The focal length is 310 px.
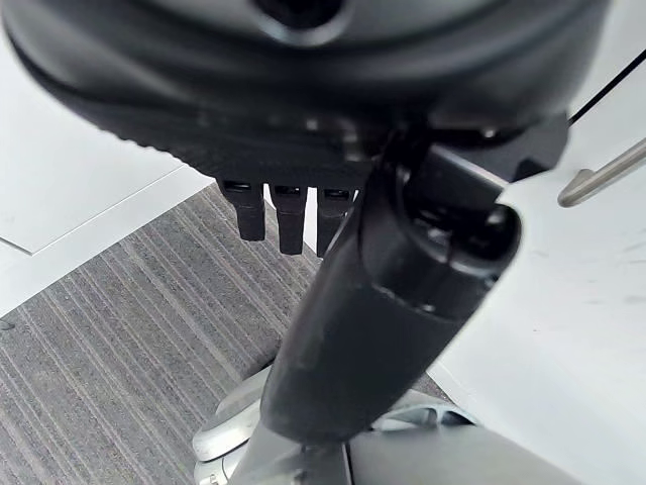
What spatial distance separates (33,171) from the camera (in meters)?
0.418

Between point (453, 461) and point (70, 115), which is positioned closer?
point (453, 461)

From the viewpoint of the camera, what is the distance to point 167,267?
638 mm

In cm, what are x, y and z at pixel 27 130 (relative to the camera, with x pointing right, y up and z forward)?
(-38.3, 15.2, 37.3)

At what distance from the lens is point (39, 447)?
49.2cm

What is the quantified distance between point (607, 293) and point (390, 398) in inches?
8.51

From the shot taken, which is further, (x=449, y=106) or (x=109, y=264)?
(x=109, y=264)

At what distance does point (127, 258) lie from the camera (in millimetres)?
632

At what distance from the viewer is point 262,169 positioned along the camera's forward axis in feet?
0.258

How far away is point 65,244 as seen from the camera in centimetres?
55.7

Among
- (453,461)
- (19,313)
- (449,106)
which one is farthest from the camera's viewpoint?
(19,313)

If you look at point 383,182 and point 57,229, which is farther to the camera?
point 57,229

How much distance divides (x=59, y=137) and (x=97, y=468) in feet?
1.694

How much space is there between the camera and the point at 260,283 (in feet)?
2.160

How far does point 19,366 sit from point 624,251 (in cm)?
82.7

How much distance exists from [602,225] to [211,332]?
61.0 cm

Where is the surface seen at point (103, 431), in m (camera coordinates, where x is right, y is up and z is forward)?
(-0.394, -0.302, 0.513)

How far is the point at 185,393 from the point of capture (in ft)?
1.818

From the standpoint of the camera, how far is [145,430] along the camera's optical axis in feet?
1.719

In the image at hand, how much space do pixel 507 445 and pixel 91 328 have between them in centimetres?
69.9

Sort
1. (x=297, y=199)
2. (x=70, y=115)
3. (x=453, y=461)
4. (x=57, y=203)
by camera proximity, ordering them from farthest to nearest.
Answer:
(x=57, y=203)
(x=70, y=115)
(x=297, y=199)
(x=453, y=461)

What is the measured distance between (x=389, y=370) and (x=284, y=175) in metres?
0.056

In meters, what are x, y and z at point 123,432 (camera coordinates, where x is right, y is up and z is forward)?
(-0.362, -0.306, 0.518)
